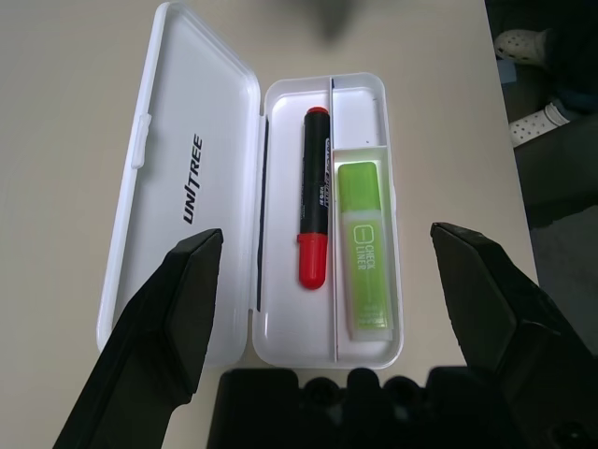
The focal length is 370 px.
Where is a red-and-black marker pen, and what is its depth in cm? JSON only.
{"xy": [312, 238], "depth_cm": 22.5}
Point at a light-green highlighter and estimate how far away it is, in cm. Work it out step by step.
Position in the image: (362, 224)
Opposite edges: (355, 163), (372, 340)
Span in pixels = √((372 − 355)² + (340 − 163)²) = 178 px
True span ≈ 11.3 cm
Distance = focal length × true span / span in pixels = 370 × 11.3 / 178 = 23.5 cm
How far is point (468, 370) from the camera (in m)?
0.065
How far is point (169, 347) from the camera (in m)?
0.080
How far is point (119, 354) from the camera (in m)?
0.072
